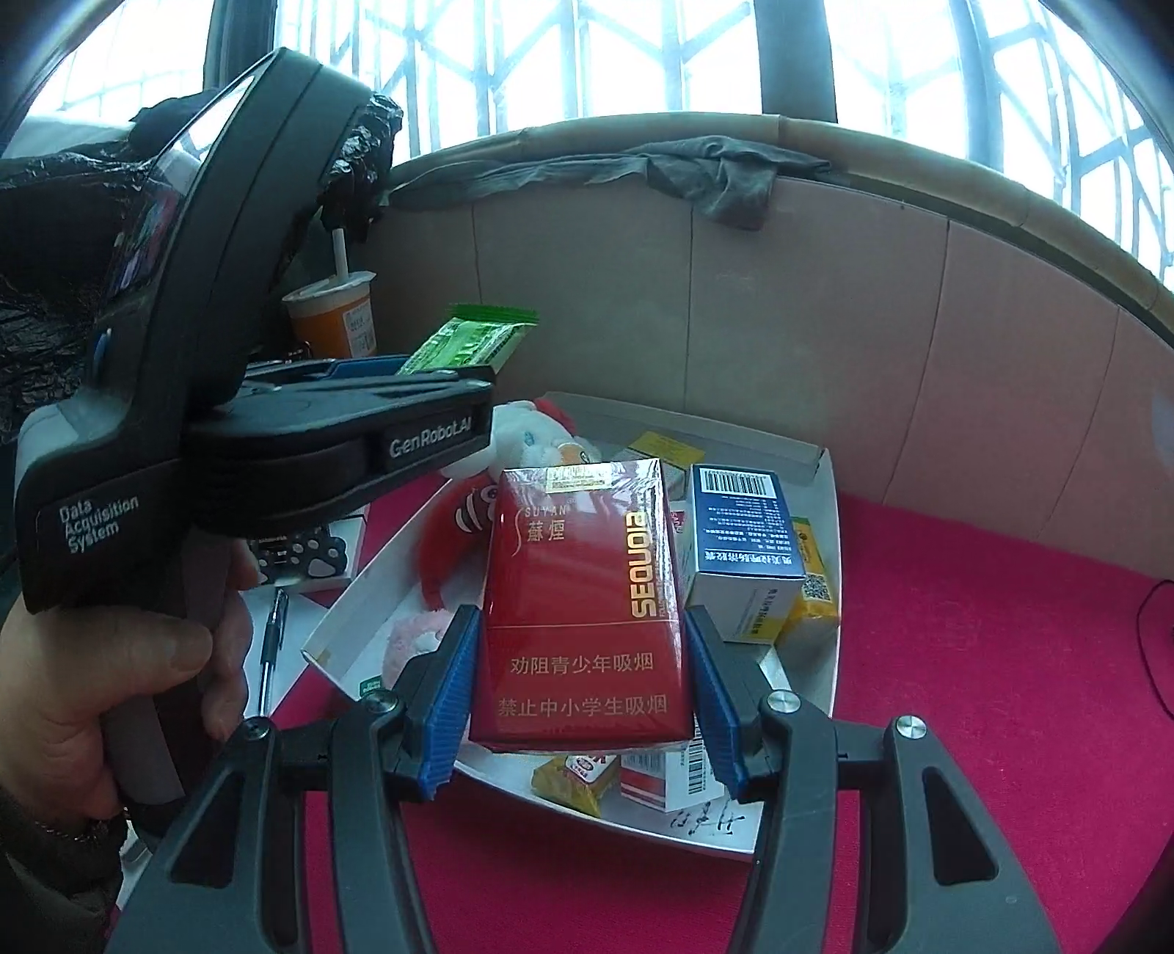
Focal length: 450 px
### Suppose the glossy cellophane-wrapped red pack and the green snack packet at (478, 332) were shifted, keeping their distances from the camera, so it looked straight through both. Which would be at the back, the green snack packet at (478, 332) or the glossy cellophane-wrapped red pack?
The green snack packet.

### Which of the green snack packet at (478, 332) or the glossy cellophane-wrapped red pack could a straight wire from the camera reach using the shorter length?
The glossy cellophane-wrapped red pack.

